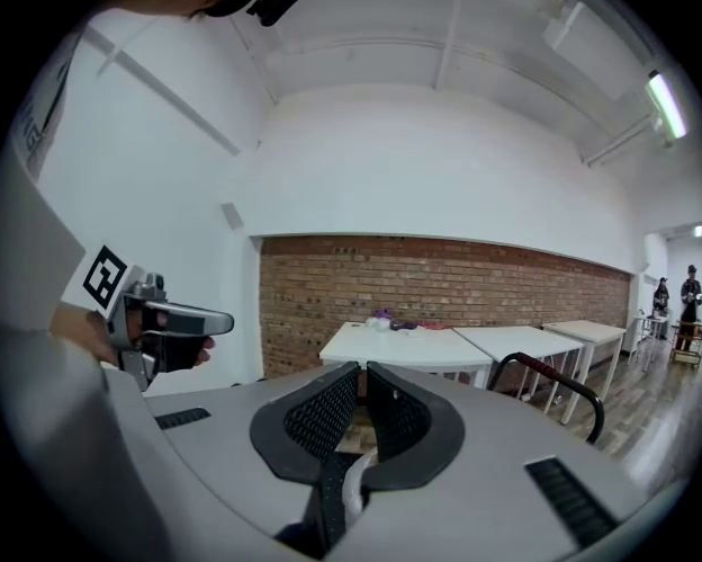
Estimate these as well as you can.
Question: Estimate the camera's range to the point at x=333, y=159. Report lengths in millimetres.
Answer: I'd say 1177 mm.

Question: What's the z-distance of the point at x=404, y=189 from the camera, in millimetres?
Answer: Roughly 1096 mm from the viewpoint.

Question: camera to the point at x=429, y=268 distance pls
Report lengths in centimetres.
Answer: That's 120.5 cm.

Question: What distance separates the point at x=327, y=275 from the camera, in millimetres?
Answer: 1338 mm, roughly.

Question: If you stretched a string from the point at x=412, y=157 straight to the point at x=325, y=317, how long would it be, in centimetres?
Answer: Around 142.8 cm, point to point.

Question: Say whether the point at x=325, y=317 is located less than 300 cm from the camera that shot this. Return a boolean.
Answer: True

